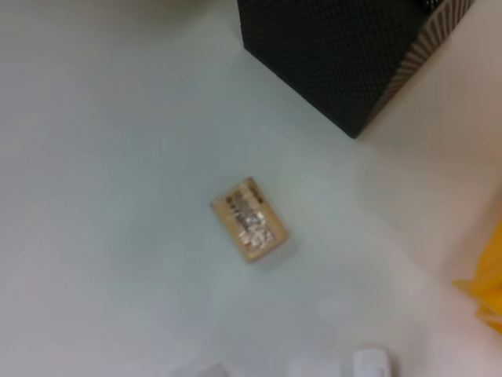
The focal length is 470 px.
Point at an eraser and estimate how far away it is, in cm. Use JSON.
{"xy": [249, 219], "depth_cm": 20.5}
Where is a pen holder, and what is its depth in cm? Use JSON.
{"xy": [346, 54], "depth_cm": 16.2}
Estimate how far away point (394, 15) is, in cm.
12.5
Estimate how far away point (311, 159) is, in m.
0.222
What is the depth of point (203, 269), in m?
0.214
